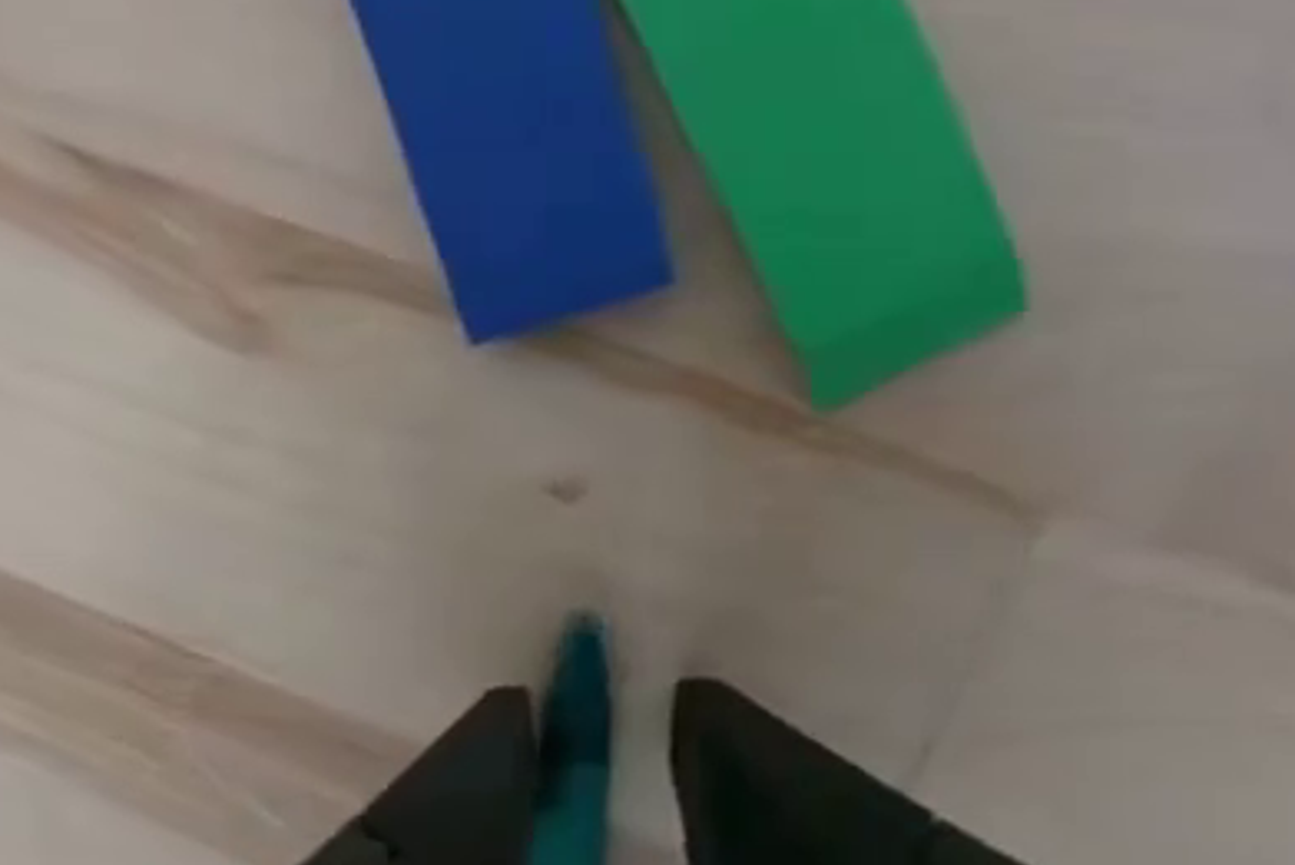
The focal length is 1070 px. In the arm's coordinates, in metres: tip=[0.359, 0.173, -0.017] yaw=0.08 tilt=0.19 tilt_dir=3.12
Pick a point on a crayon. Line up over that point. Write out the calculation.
Crayon: pixel (571, 836)
Going straight down, the gripper lands at: (600, 723)
Gap right in the picture: about -0.001 m
Gap up in the picture: about -0.005 m
Picture right, in the arm's axes = (cos(yaw), sin(yaw)) = (cos(0.08), sin(0.08)) = (0.997, 0.080)
Picture up, in the arm's axes = (-sin(yaw), cos(yaw)) = (-0.080, 0.997)
Move = gap right * picture right + gap up * picture up = -0.001 * (0.997, 0.080) + (-0.005) * (-0.080, 0.997) = (-0.001, -0.005) m
New position = tip + move = (0.359, 0.173) + (-0.001, -0.005) = (0.358, 0.168) m
Distance to move = sqrt((-0.001)^2 + (-0.005)^2) = 0.005 m
Lined up already (within 0.02 m)? 0.005 < 0.02, so yes
